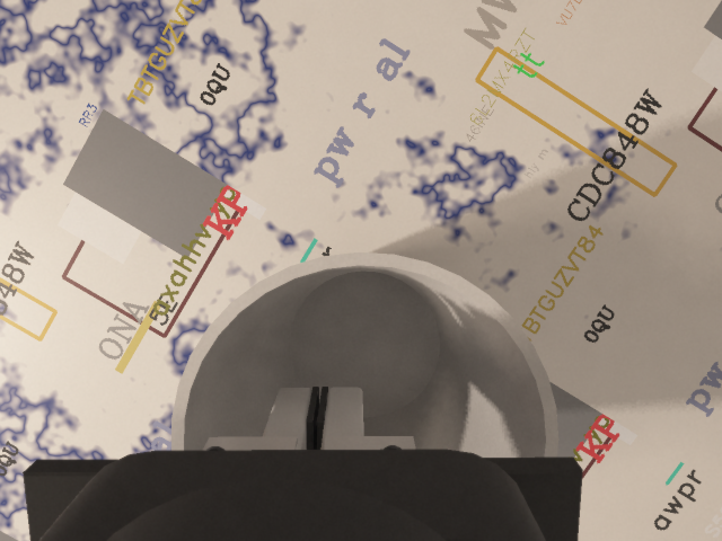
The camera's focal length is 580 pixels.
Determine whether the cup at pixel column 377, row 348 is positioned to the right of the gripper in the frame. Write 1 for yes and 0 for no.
1
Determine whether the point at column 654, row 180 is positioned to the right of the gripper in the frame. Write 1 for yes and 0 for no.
1
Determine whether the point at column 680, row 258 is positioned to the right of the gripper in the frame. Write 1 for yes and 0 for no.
1
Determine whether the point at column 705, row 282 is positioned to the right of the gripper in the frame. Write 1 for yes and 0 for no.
1
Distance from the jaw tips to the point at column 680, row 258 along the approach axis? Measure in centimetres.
6.3 cm
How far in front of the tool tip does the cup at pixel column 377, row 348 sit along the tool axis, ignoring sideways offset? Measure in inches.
2.4 in
